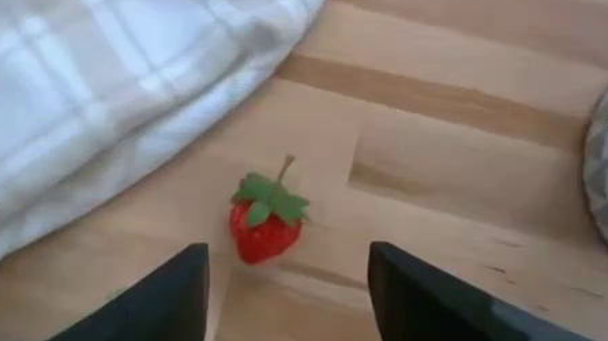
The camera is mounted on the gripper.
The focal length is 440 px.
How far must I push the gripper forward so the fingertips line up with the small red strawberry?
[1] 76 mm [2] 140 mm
1
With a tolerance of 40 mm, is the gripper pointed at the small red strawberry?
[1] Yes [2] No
1
